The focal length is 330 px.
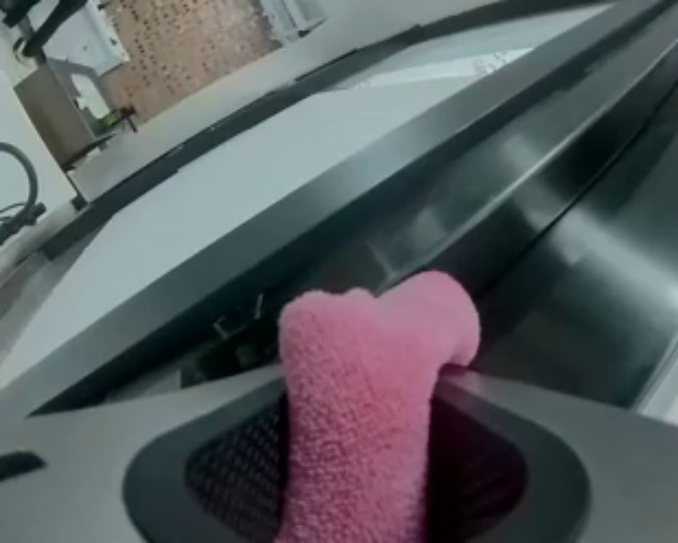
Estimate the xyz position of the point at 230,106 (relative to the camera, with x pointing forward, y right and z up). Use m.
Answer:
(2.146, -0.810, 1.172)

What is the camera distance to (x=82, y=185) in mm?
2057

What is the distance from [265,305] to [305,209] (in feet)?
0.167

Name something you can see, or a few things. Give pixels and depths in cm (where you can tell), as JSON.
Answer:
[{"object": "glass door", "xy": [532, 198]}, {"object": "pink cloth", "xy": [364, 465], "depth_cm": 8.5}]

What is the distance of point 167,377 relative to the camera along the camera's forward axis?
0.135 meters

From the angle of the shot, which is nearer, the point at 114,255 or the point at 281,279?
the point at 281,279

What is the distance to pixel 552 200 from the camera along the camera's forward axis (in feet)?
0.442

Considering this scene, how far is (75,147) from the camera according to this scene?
1.265m

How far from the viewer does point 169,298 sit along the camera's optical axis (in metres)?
0.154

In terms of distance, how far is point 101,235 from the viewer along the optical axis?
3.758 feet

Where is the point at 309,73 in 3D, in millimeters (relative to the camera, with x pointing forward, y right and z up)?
(2212, -243, 1492)

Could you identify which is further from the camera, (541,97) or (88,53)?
(88,53)

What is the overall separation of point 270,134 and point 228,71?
271.4cm

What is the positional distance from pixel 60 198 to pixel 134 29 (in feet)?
8.600

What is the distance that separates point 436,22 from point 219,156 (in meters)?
1.300

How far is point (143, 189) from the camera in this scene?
57.36 inches

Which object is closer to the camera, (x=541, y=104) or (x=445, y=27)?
(x=541, y=104)

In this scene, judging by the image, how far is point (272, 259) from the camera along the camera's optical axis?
5.58 inches
